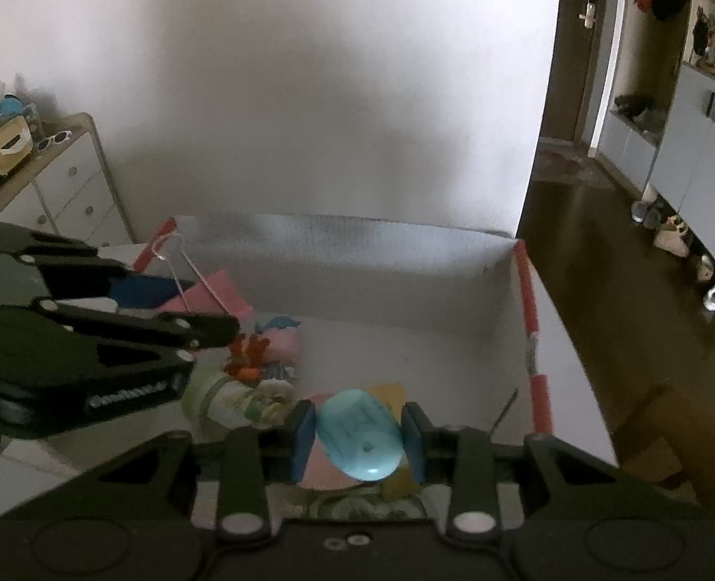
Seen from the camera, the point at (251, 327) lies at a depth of 14 in.
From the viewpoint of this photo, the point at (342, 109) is 37 in away.
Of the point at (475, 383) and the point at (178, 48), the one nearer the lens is the point at (475, 383).
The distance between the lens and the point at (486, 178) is 43 in.
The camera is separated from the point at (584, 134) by 92 in.
